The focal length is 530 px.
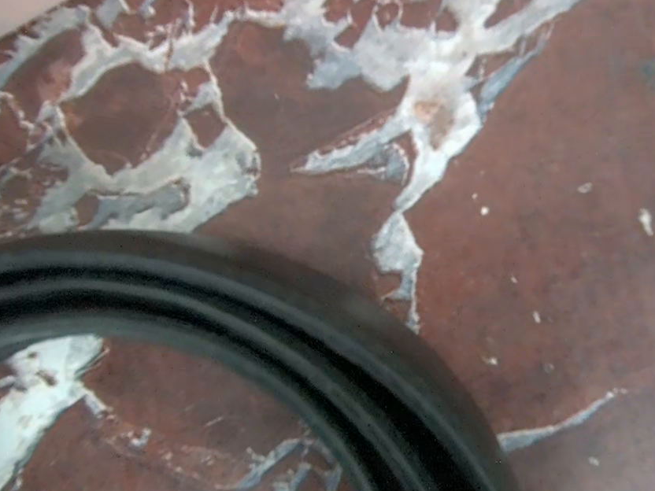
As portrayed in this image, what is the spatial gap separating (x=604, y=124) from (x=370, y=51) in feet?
0.165

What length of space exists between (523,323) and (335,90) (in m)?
0.060

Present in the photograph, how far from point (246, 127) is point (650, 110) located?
8.4 centimetres

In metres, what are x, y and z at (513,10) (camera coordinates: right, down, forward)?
(0.039, -0.045, 0.106)

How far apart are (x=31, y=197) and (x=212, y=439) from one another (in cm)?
6.4

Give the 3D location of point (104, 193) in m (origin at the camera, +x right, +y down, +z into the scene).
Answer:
(-0.048, -0.011, 0.123)

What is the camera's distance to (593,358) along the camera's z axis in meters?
0.102

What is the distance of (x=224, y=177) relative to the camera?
0.118 metres

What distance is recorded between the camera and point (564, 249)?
0.104 meters

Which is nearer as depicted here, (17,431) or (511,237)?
(511,237)

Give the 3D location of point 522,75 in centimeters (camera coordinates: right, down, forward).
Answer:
(4.1, -3.3, 10.5)

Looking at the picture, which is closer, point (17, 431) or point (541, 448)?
point (541, 448)

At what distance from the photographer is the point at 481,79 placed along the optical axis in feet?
0.351

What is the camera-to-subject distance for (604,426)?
10.2 centimetres

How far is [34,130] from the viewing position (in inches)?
4.97

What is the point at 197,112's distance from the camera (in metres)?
0.119

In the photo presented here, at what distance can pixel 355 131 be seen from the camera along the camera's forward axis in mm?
112

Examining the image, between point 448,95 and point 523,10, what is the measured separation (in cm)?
2.2

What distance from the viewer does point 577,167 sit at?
0.103 meters
